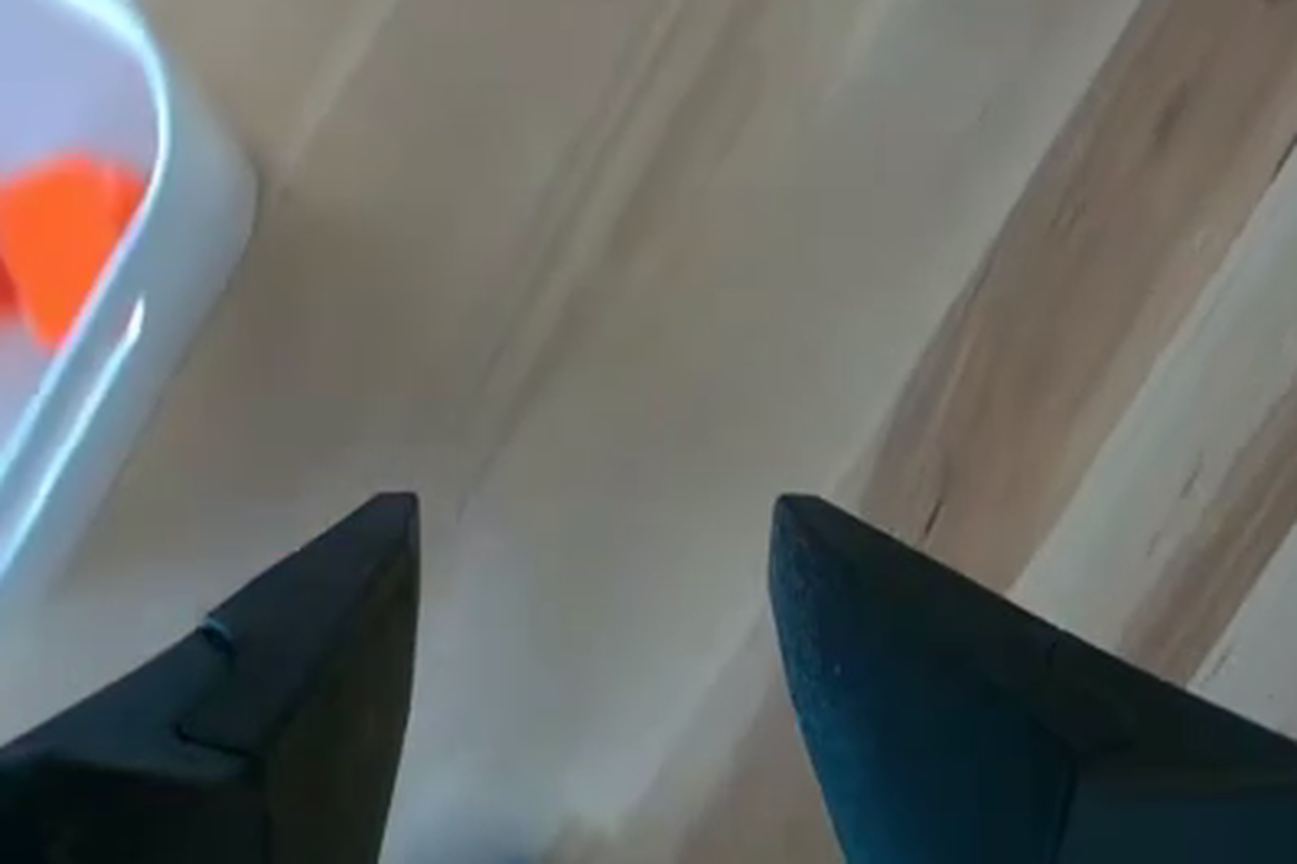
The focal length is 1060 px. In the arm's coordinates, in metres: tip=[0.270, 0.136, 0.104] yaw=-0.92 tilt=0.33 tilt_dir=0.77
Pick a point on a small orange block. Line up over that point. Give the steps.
Small orange block: pixel (63, 210)
Spot straight below the gripper: (587, 444)
Error right in the image ≈ -0.095 m
Error up in the image ≈ 0.046 m
Image right, in the arm's axes = (cos(yaw), sin(yaw)) = (cos(-0.92), sin(-0.92)) = (0.606, -0.796)
Image up, in the arm's axes = (-sin(yaw), cos(yaw)) = (0.796, 0.606)
Move = error right × image right + error up × image up = -0.095 × (0.606, -0.796) + 0.046 × (0.796, 0.606) = (-0.021, 0.103) m
Goal = tip + move = (0.270, 0.136) + (-0.021, 0.103) = (0.249, 0.239) m
Length of the move = √((-0.021)² + 0.103²) = 0.105 m
Lined up before moving (within 0.02 m)? 0.105 ≥ 0.02, so no
